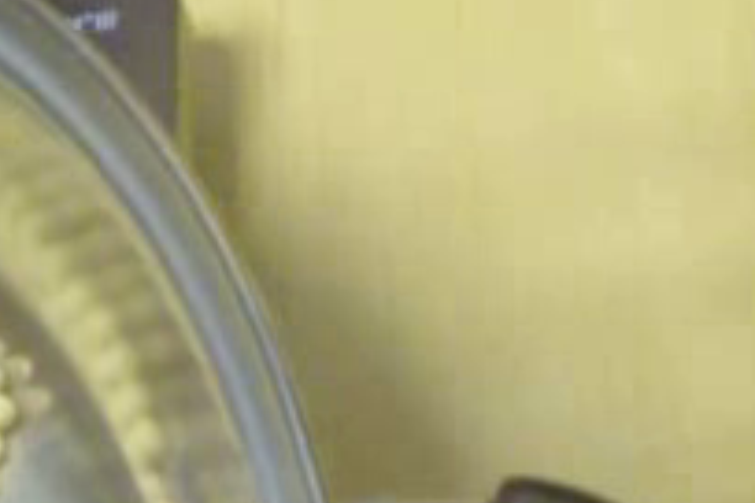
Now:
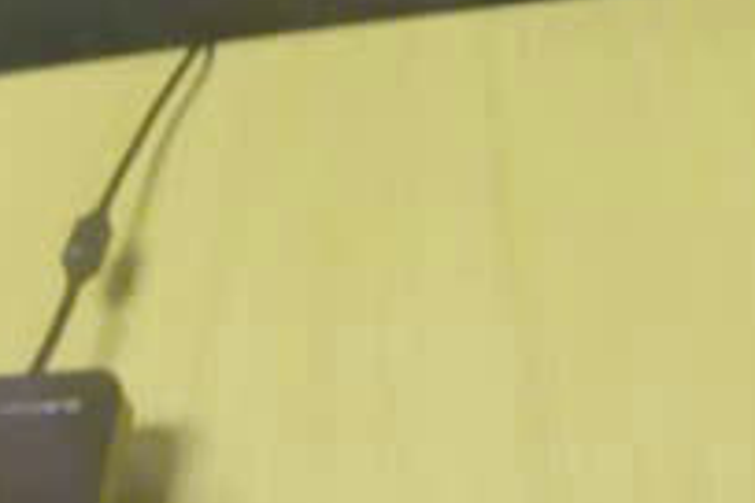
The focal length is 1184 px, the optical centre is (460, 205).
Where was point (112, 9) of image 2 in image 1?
out of view
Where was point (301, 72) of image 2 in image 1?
out of view
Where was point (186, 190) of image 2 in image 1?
out of view
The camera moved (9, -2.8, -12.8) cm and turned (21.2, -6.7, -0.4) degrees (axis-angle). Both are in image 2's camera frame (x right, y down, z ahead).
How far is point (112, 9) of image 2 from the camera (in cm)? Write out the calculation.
Same point in image 1: out of view, so can't triangulate
Estimated depth ≈ 67.7 cm
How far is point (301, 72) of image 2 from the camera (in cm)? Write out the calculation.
Same point in image 1: out of view, so can't triangulate
Estimated depth ≈ 67.2 cm
